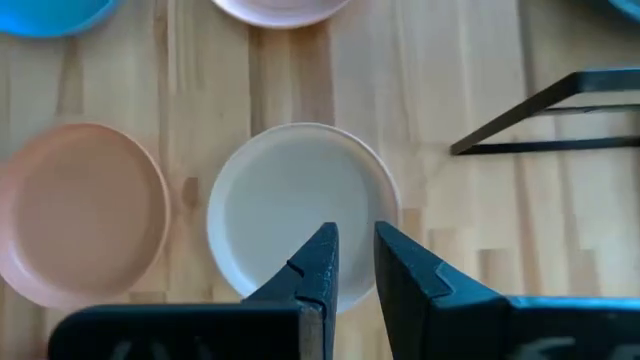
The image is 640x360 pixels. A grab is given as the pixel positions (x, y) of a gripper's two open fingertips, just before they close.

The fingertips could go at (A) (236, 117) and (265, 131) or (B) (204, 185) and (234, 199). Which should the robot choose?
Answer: B

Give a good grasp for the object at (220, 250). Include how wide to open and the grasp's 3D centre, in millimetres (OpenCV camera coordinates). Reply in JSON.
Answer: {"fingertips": [[196, 201], [238, 206]], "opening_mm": 44, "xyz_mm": [-111, 23, 330]}

